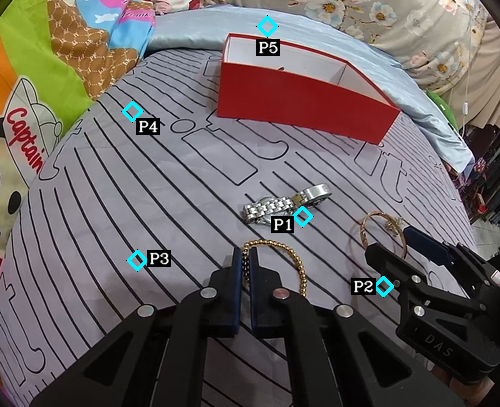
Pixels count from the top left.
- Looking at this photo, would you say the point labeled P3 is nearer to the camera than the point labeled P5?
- Yes
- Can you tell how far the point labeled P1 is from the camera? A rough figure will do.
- About 0.16 m
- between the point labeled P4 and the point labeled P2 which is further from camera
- The point labeled P4
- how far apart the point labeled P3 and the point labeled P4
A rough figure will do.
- About 0.18 m
